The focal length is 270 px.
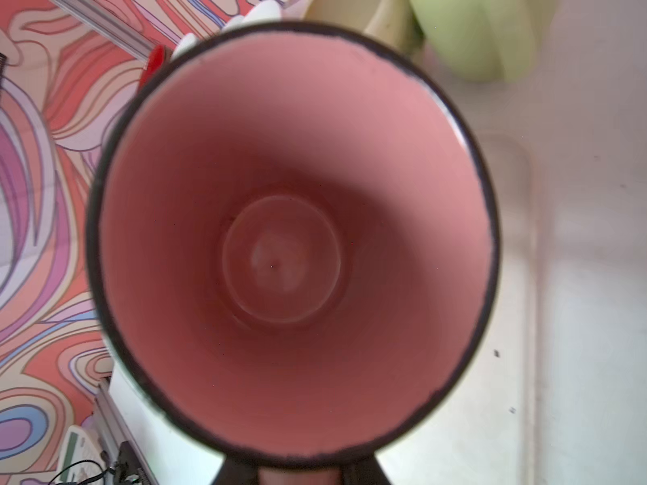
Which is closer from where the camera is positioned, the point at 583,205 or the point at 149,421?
the point at 583,205

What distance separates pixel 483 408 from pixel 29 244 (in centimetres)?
74.9

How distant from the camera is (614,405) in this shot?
0.534ft

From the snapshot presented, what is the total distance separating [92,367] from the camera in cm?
57.8

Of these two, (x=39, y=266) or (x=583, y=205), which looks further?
(x=39, y=266)

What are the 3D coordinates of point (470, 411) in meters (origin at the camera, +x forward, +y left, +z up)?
(0.194, -0.096, -0.106)

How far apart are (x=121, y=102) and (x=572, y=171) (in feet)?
2.536

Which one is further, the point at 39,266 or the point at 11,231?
the point at 39,266

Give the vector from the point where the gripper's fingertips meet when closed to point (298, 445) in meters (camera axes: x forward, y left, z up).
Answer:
(-0.038, -0.007, 0.011)

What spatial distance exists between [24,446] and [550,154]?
37.08 inches

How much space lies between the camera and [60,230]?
0.509 metres

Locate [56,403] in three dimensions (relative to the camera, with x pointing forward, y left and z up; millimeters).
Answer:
(531, 585, -331)

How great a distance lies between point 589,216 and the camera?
0.182 metres

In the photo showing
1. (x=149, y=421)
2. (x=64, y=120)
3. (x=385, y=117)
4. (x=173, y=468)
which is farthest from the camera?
(x=64, y=120)

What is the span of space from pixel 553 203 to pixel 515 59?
0.090 meters

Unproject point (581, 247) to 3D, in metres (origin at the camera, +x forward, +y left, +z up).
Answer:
(0.181, -0.152, -0.003)

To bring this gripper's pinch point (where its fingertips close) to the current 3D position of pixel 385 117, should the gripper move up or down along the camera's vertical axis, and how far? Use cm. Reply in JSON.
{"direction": "up", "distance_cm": 8.0}

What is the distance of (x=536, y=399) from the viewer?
0.582 ft

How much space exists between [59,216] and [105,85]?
0.931ft

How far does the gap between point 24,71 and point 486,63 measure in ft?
2.424

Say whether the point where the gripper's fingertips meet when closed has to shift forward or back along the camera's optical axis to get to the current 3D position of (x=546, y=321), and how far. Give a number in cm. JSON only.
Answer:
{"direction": "forward", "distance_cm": 8.8}

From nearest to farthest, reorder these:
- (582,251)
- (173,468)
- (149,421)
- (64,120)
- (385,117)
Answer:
1. (385,117)
2. (582,251)
3. (173,468)
4. (149,421)
5. (64,120)

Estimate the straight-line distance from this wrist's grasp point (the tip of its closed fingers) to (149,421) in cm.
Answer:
50.1

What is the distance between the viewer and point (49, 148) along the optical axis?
1.588 ft

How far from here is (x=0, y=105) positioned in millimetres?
425

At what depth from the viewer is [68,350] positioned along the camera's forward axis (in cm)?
54.0

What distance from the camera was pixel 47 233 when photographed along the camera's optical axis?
0.494 metres
